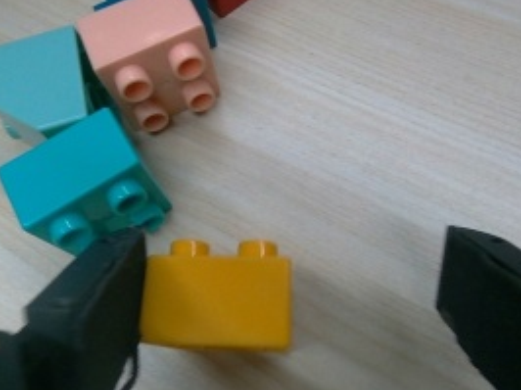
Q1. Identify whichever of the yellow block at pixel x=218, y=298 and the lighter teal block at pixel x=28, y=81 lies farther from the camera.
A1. lighter teal block

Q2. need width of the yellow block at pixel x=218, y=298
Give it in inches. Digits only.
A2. 0.7

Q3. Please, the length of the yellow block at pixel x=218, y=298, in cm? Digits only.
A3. 3.1

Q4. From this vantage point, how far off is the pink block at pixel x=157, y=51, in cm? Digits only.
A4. 11.4

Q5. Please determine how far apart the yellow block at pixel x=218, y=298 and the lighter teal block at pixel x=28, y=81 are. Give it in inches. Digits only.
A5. 3.1

